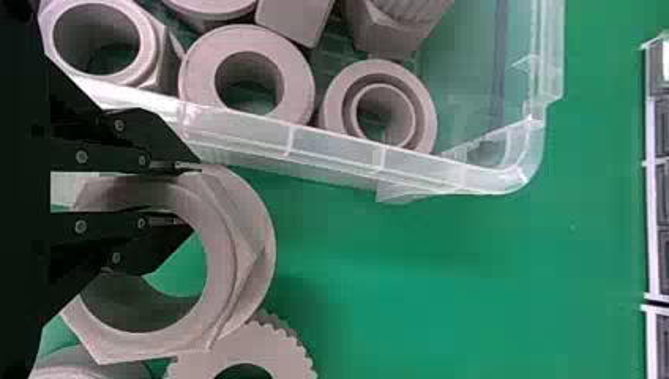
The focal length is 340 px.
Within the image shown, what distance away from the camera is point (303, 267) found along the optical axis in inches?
11.75

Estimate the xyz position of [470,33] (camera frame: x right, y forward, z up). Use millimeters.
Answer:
(110, 276, 130)

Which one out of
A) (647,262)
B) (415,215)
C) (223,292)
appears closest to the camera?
(223,292)

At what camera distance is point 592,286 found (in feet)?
1.25

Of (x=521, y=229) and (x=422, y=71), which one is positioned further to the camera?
(x=521, y=229)

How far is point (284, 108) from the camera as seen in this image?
0.825ft

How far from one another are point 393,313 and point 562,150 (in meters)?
0.28

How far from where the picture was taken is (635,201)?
0.41 metres

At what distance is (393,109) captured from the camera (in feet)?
0.99

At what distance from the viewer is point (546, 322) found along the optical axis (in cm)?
35.9

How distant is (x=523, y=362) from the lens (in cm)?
34.6

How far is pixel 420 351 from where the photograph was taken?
31.8 centimetres

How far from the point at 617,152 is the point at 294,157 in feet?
1.46

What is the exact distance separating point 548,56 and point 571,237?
249 mm

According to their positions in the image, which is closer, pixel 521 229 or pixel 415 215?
pixel 415 215

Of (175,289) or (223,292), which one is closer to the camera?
(223,292)

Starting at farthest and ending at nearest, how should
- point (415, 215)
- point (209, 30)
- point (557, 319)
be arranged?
point (557, 319) → point (415, 215) → point (209, 30)

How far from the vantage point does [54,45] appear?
220 millimetres

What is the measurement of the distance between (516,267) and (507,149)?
7.67 inches

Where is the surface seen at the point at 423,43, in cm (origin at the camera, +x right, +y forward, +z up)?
(8.9, 34.5, 15.2)

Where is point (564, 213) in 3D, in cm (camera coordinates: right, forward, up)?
(25.8, 38.3, -2.4)

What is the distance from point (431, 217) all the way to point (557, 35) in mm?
179

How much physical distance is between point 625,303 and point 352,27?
432 mm
